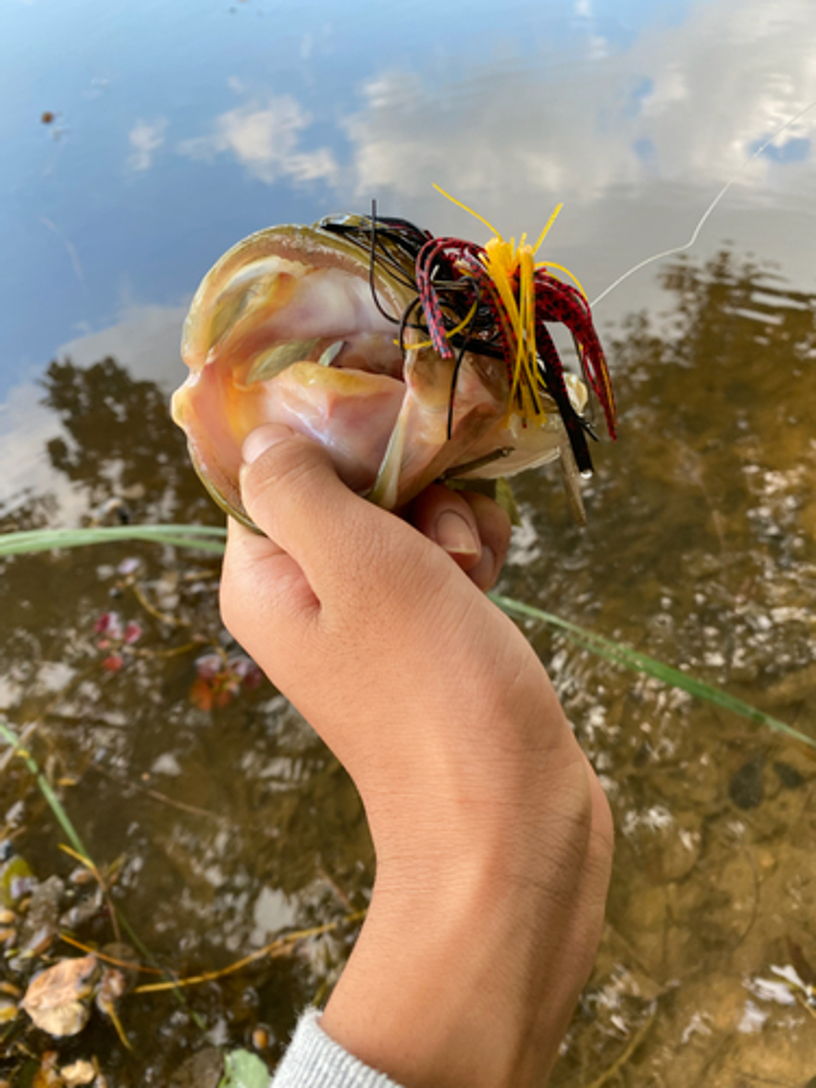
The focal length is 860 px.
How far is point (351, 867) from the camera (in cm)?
57.3
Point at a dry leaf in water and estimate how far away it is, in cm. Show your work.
Location: (62, 995)
Edges: (42, 1028), (90, 956)
Size in pixels = sqrt((90 - 42)^2 + (1028 - 956)^2) = 87 px
Real size ≈ 5.3 cm
Depth = focal length * real size / size in pixels = 860 * 5.3 / 87 = 52.4 cm
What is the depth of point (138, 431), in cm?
78.7
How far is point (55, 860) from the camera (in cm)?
58.6
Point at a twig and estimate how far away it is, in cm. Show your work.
Location: (255, 956)
Edges: (136, 993), (364, 915)
Size in pixels = sqrt((364 - 136)^2 + (993 - 915)^2) = 241 px
Real size ≈ 15.4 cm
Depth = focal length * real size / size in pixels = 860 * 15.4 / 241 = 55.0 cm
